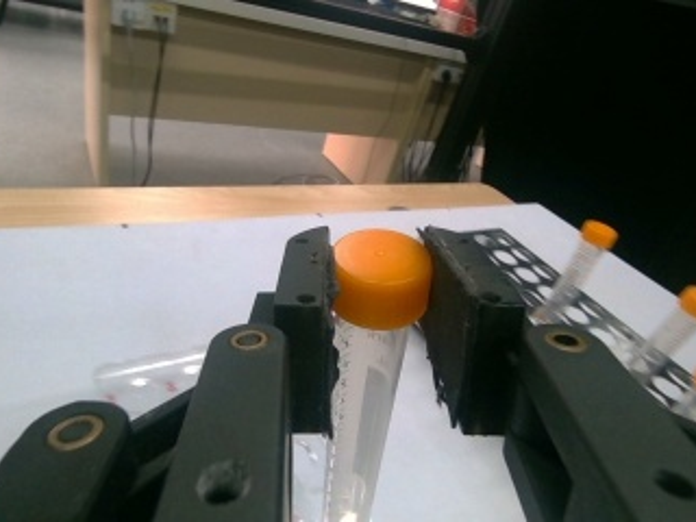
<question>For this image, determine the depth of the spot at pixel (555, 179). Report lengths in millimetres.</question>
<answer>1382</answer>
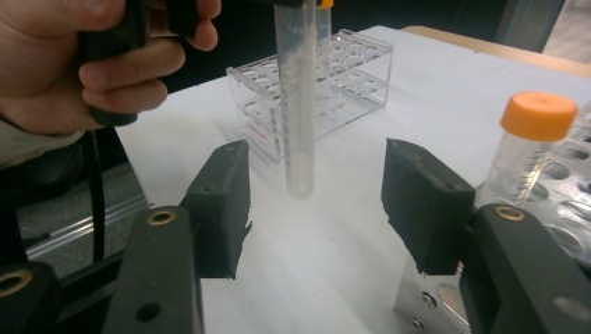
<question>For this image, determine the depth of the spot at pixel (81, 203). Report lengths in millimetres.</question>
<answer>1282</answer>
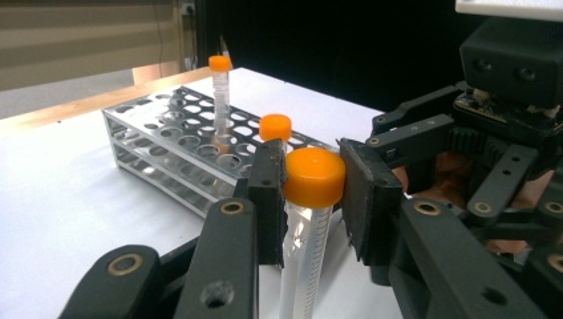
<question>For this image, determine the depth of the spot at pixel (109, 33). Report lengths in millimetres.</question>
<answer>1412</answer>
